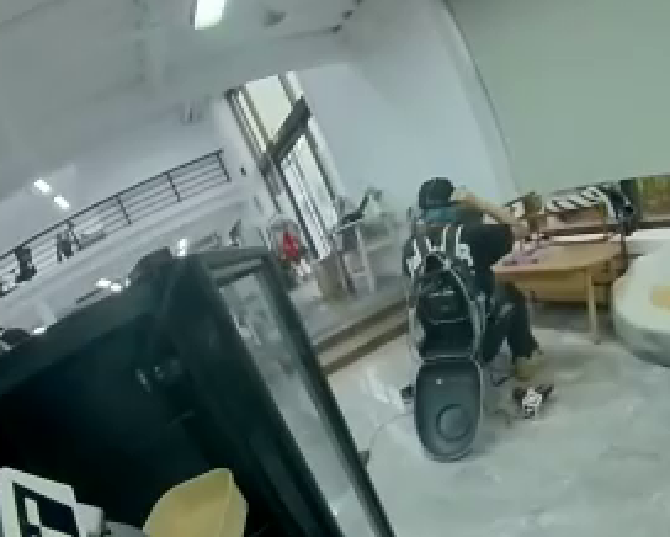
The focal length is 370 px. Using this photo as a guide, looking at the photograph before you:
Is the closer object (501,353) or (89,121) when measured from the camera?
(501,353)

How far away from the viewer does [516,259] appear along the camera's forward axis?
2.382 m

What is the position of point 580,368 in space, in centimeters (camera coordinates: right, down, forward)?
(124.8, 43.0, 166.2)

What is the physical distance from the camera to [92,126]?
119.41 inches

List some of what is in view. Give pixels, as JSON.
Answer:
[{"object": "container", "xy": [190, 525]}]

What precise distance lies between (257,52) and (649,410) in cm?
401.5

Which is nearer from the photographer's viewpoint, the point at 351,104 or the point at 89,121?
the point at 89,121

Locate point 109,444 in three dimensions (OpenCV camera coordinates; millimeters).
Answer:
(-287, 204, 384)

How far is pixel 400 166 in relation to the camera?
3.940 metres

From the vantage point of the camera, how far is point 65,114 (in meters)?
2.803

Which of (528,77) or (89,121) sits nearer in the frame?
(528,77)

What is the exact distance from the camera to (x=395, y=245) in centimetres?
416.8

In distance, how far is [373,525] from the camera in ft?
2.355

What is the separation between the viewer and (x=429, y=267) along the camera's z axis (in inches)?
64.10

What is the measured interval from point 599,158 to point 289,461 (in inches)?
114.34

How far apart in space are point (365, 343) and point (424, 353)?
5.304ft

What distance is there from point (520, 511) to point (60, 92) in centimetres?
377.3

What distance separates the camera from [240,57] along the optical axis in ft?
11.449
